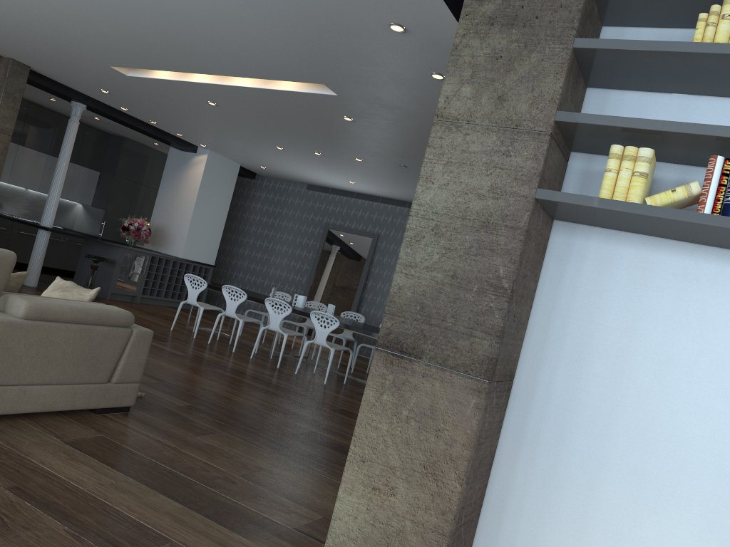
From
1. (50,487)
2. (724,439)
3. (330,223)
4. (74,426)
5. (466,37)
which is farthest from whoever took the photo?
(330,223)

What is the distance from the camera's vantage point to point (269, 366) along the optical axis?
7.84 m

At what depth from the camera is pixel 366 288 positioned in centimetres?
1185

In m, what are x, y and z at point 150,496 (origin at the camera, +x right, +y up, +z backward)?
(-1.04, -1.08, -3.06)

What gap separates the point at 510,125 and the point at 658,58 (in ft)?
1.94

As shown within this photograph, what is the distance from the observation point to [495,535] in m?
2.75

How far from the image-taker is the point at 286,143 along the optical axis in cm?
921

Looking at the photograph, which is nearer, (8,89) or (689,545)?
(689,545)

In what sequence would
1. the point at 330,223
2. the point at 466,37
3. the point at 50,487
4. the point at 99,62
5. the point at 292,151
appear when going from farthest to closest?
the point at 330,223 → the point at 292,151 → the point at 99,62 → the point at 50,487 → the point at 466,37

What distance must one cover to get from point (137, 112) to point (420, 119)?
544 cm

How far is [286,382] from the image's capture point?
708 cm

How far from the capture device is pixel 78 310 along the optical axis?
3.82 m

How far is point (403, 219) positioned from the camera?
11.7 meters

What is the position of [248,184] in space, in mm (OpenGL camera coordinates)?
(-2480, 1904, -13453)

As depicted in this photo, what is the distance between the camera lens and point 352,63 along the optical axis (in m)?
5.19

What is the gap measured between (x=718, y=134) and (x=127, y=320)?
3.50 meters

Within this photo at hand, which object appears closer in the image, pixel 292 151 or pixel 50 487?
pixel 50 487

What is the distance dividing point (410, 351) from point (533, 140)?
0.98m

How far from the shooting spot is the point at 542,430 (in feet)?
8.94

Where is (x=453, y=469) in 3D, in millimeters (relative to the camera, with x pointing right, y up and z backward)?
(343, -766, -2466)

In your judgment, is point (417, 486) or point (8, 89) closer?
point (417, 486)

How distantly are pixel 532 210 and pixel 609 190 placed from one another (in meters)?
0.29

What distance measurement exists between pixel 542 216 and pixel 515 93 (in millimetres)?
515
